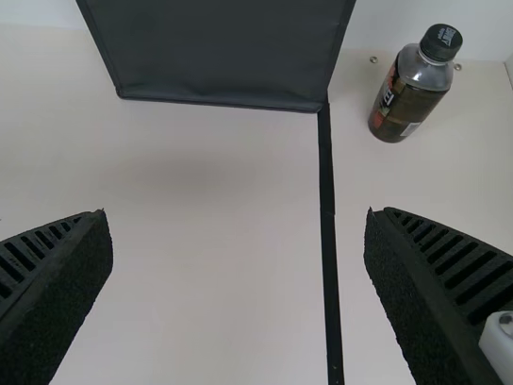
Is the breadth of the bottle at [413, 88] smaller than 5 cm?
no
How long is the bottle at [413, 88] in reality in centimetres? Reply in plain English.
The object referred to as the bottle at [413, 88] is roughly 16.6 cm long.
